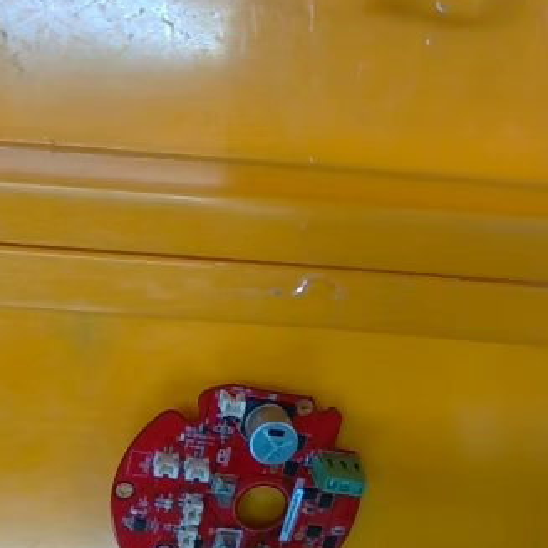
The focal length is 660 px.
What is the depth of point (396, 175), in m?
0.211
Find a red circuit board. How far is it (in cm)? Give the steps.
Pixel: (146, 516)
Endpoints: (113, 518), (312, 478)
Apparent size = √((312 - 113)² + (518 - 478)²) = 203 px
Actual size ≈ 7.3 cm
Distance = focal length · actual size / apparent size = 660 · 7.3 / 203 = 23.7 cm
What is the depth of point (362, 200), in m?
0.165
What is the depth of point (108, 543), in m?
0.257
